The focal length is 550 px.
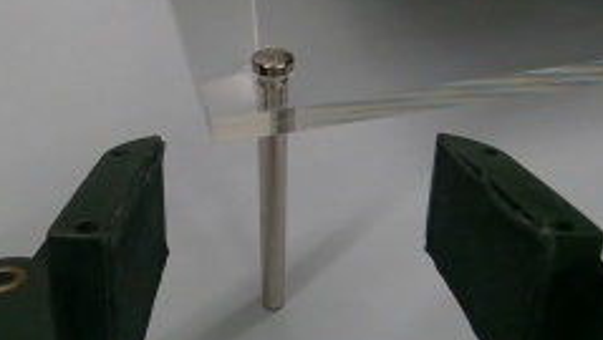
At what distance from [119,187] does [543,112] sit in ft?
0.54

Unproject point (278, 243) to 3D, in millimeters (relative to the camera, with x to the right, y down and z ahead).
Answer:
(-6, 17, 129)

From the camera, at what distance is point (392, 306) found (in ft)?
0.48

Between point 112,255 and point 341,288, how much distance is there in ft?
0.30

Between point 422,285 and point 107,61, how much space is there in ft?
0.43

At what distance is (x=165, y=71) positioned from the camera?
0.19m

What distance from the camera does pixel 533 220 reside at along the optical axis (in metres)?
0.08

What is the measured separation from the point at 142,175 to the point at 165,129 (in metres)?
0.10

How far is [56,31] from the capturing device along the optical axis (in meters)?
0.20

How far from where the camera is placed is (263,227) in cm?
12.7

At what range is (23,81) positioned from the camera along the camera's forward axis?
18.4 centimetres

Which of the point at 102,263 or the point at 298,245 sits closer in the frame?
the point at 102,263

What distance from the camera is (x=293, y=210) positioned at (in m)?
0.16

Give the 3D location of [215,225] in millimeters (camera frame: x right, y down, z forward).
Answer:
(-25, 16, 156)

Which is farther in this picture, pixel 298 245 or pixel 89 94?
pixel 89 94

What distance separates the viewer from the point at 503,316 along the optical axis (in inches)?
3.24

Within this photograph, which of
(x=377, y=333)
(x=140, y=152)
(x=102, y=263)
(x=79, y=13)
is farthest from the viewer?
(x=79, y=13)

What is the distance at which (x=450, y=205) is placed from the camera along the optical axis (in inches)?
3.80

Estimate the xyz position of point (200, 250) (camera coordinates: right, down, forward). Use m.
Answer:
(-0.028, 0.022, 0.151)

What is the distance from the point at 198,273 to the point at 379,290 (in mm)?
49

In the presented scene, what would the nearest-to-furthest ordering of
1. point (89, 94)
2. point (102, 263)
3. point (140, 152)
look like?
1. point (102, 263)
2. point (140, 152)
3. point (89, 94)

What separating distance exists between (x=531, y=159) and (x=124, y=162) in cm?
14.2
